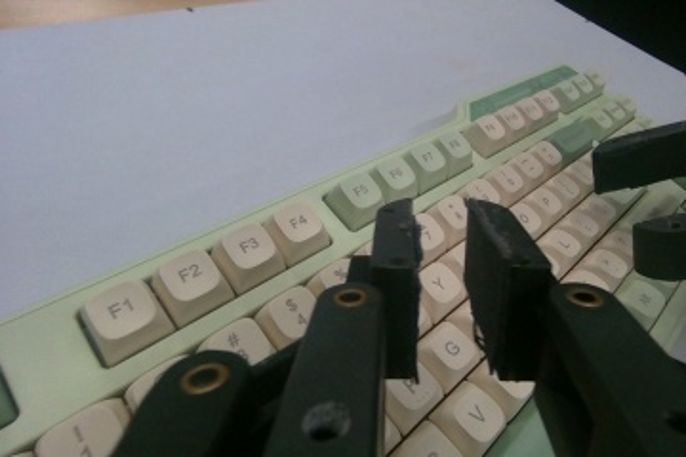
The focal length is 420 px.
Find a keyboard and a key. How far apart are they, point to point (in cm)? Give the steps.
Keyboard: at (220, 294), depth ≈ 12.4 cm
Key: at (126, 322), depth ≈ 10.9 cm
Gap in the image plane ≈ 1.9 cm
Depth gap = 12.4 - 10.9 = 1.5 cm
Straight-line distance = √(gap in the image plane² + depth gap²) = √(1.9² + 1.5²) = 2.4 cm
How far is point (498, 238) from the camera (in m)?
0.087
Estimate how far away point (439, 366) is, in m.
0.128
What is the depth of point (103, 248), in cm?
16.2
